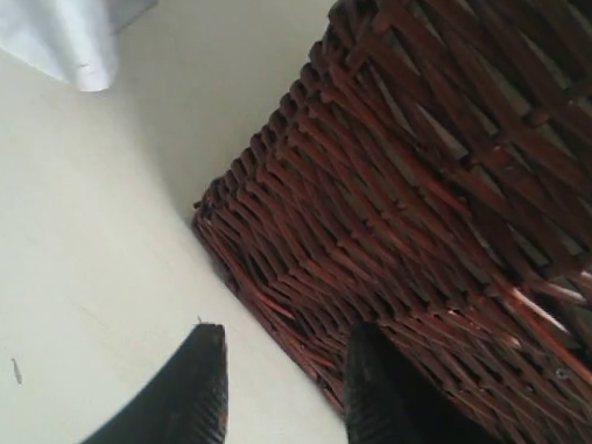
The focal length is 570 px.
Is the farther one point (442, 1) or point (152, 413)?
point (442, 1)

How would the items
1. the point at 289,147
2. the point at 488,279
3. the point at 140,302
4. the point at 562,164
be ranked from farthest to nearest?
the point at 140,302
the point at 289,147
the point at 488,279
the point at 562,164

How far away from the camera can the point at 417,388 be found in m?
0.091

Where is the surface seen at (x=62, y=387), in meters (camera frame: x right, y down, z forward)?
(-0.126, 0.089, 0.313)

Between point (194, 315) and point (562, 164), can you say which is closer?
point (562, 164)

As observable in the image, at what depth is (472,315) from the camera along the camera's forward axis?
226 mm

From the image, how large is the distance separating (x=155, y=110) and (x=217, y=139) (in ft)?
0.152

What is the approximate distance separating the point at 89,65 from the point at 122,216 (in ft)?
0.342

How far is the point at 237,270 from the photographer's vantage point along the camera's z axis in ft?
1.145

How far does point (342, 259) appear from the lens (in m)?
0.267

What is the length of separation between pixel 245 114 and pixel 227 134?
2.3 centimetres

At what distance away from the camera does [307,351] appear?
352 millimetres

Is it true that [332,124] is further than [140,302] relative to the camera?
No

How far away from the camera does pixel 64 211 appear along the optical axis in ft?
1.119

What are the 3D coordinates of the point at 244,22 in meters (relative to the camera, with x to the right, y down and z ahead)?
(-0.041, -0.156, 0.446)

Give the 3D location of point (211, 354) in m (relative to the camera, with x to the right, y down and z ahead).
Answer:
(-0.015, 0.023, 0.101)

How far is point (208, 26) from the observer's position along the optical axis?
0.428 metres

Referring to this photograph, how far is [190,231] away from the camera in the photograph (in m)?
0.374

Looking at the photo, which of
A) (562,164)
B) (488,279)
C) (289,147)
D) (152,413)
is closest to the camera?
(152,413)

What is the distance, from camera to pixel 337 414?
38.5 cm

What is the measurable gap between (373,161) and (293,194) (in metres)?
0.060

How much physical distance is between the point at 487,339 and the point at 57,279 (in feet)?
0.765

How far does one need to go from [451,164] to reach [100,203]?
23.4 centimetres
